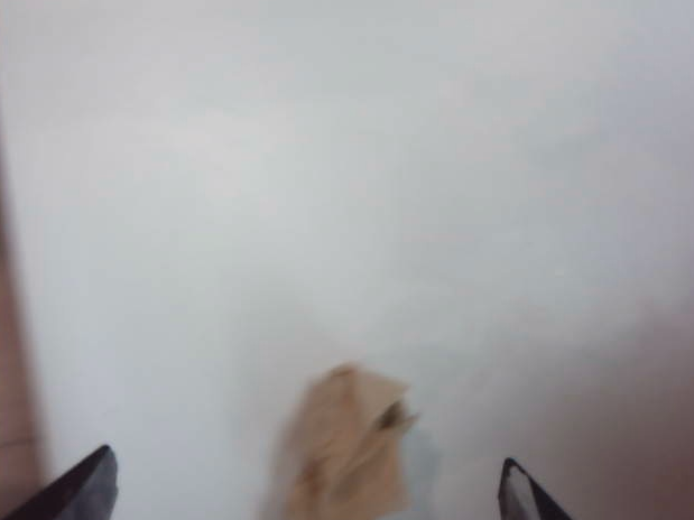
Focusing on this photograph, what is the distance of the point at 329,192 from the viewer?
225mm

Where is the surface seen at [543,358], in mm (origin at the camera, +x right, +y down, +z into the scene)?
(76, 38, 197)

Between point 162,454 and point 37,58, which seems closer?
point 162,454

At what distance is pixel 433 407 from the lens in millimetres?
191

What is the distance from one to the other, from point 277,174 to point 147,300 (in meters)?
0.077

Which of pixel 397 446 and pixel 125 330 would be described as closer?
pixel 397 446

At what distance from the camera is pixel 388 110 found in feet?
0.786

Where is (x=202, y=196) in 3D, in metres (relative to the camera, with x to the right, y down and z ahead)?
(-0.063, -0.028, 0.225)

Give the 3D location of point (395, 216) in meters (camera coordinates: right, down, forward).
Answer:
(0.021, -0.019, 0.220)

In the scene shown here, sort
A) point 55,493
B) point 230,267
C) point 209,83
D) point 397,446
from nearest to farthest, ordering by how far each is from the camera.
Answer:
point 55,493
point 397,446
point 230,267
point 209,83

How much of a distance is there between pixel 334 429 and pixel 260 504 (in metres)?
0.047

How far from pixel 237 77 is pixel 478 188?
0.127 metres

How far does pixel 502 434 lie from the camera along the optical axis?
18.7 cm

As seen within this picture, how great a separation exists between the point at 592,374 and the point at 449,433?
0.197 ft

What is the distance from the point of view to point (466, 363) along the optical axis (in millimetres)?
196

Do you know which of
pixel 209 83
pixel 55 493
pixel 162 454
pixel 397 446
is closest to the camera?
pixel 55 493

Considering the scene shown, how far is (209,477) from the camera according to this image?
7.19 inches

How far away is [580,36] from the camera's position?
9.95 inches

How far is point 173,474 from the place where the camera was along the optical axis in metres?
0.183

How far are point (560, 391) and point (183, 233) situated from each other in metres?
0.164

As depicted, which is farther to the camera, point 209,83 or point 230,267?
point 209,83

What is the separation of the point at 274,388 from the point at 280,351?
0.014 meters

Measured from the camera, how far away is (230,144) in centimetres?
23.5
